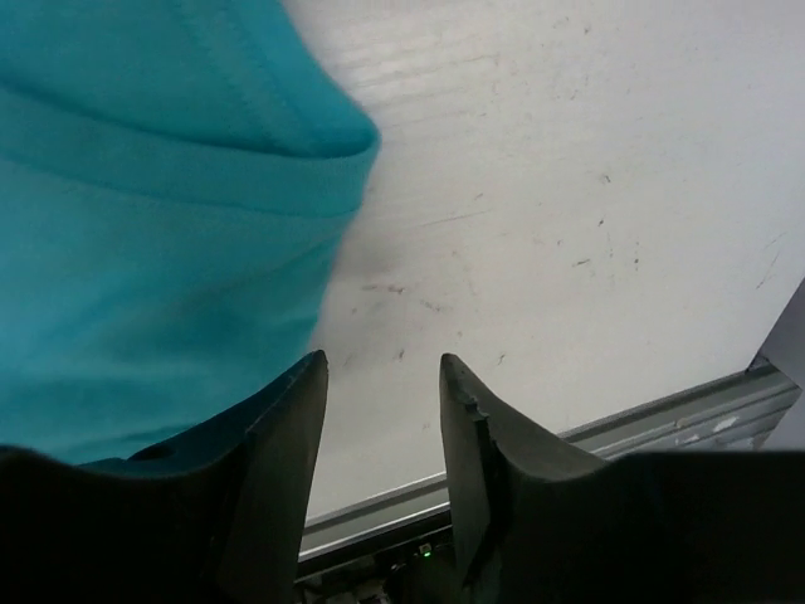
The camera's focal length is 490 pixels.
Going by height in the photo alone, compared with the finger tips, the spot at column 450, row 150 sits higher.
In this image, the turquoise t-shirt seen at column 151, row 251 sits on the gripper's left.
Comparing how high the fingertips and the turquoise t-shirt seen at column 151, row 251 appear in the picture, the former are lower.
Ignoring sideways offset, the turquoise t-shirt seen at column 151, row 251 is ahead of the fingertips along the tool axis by 17 millimetres.
